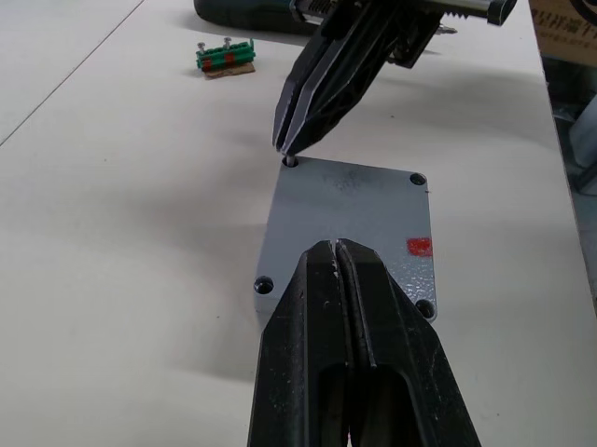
which farther the green connector block located at (224, 59) or the lid located at (345, 210)	the green connector block
which farther point (336, 111) or point (548, 185)	point (548, 185)
which farther point (367, 271) or point (344, 35)	point (344, 35)
